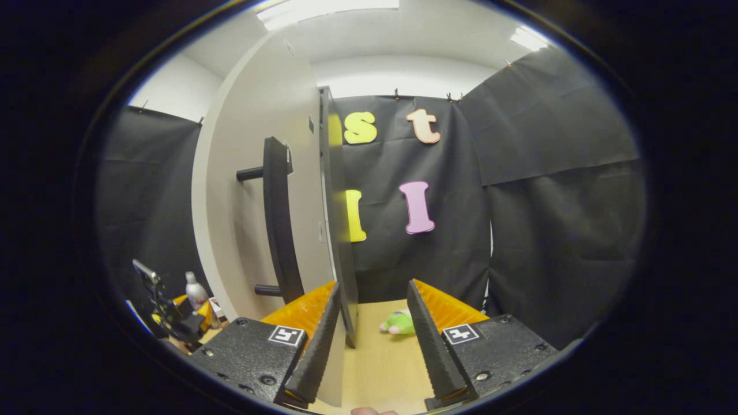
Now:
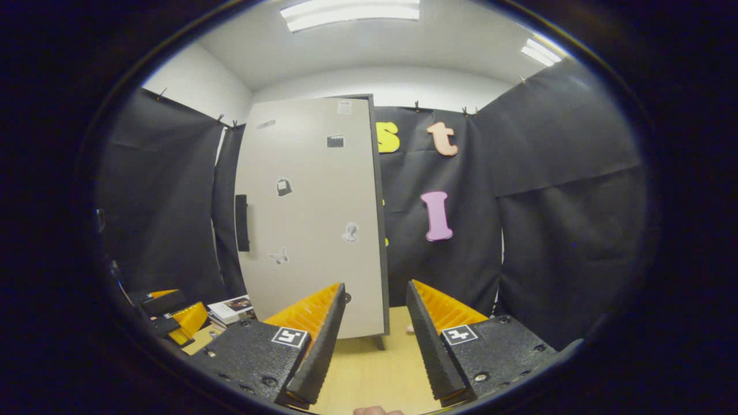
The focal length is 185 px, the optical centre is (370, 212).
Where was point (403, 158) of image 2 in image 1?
[381, 148]
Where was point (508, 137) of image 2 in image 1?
[495, 122]
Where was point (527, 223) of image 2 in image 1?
[516, 215]
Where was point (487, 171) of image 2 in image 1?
[472, 159]
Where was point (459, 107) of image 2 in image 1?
[442, 93]
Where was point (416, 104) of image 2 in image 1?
[396, 91]
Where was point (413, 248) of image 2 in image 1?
[391, 242]
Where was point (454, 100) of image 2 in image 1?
[437, 86]
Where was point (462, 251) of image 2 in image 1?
[446, 244]
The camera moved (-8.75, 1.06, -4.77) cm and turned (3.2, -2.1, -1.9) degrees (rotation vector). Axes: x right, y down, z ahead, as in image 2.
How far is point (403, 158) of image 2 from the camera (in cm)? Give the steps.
Same point in image 1: (381, 148)
Lens distortion: too large to triangulate
Estimated depth ~ 103.5 cm
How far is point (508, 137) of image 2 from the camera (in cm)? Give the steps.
Same point in image 1: (495, 122)
Lens distortion: too large to triangulate
Estimated depth ~ 71.3 cm
